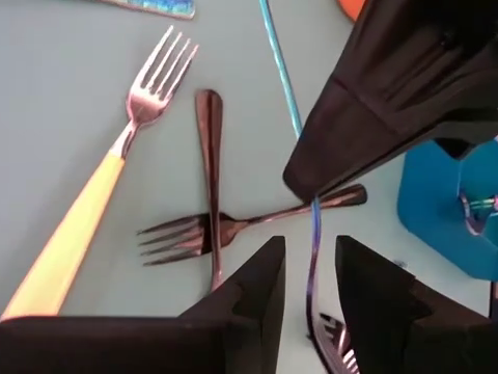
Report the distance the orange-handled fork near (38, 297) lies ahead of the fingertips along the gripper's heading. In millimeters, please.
approximately 28 millimeters

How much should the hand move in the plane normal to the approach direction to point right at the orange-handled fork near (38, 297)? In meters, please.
left by 0.118 meters, down by 0.042 meters

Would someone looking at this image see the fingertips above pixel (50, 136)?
no

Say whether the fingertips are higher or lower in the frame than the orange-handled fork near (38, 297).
higher

